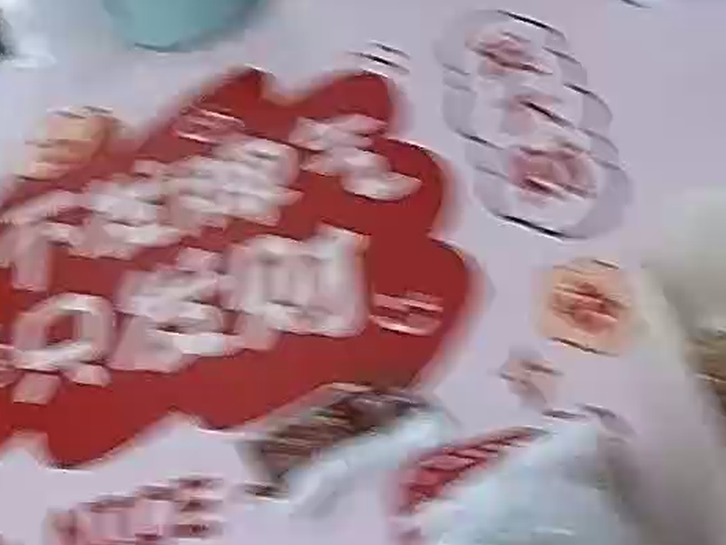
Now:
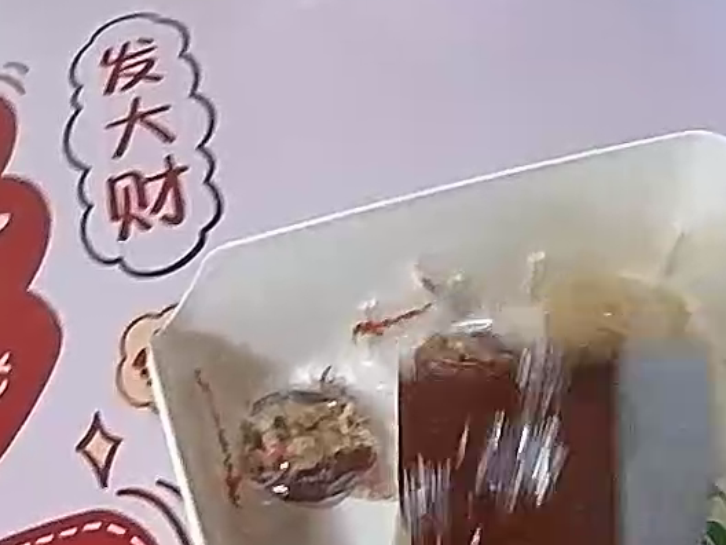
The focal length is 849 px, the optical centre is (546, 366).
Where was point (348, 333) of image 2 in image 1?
out of view
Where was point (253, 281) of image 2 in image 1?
[710, 236]
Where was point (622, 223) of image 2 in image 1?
out of view
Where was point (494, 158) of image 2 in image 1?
out of view
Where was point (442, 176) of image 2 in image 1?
out of view
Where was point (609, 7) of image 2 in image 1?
out of view
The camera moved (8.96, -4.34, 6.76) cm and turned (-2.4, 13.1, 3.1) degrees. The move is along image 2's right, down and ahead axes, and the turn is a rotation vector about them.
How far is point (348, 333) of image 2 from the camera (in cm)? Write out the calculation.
Match in image 1: out of view, so can't triangulate
Estimated depth ≈ 33.8 cm
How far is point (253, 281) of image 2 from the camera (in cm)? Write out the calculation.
Match in image 1: (710, 236)
Lens distortion: too large to triangulate
Estimated depth ≈ 29.4 cm
